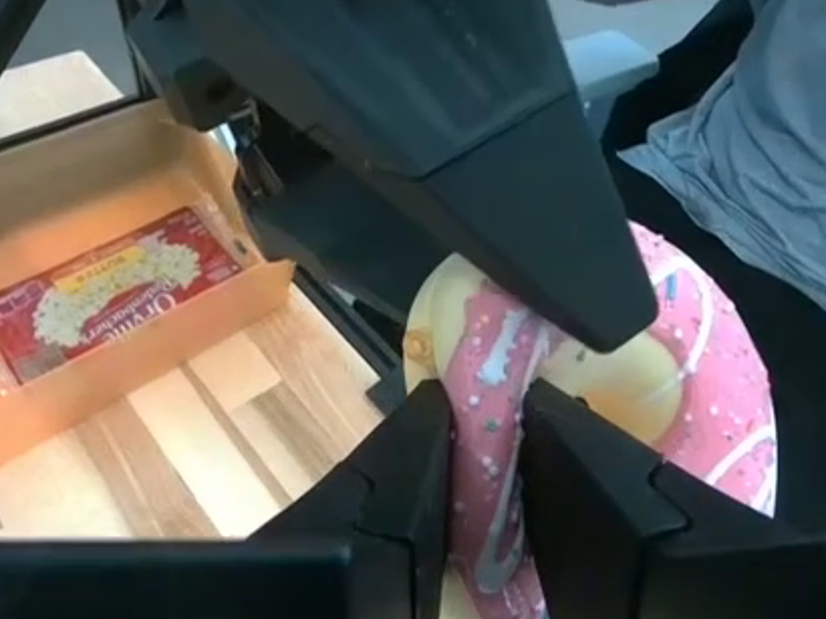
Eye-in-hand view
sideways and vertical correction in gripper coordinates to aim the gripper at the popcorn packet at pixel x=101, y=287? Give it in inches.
Left: 9.4 inches, down: 3.8 inches
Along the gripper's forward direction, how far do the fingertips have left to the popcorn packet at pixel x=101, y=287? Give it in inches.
~13.0 inches
